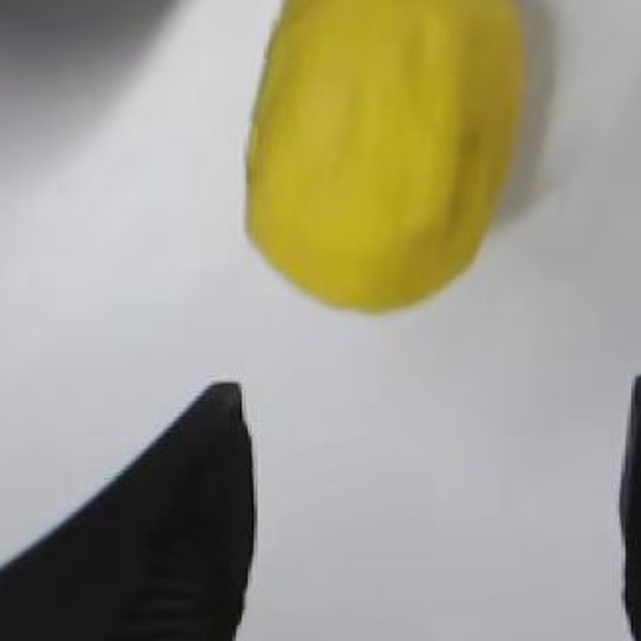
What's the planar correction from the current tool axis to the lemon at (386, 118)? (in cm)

Move the gripper 0.6 cm left and 2.4 cm up.

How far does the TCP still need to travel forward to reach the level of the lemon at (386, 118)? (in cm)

The lemon at (386, 118) is 6.0 cm ahead.

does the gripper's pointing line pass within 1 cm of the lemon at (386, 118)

nope

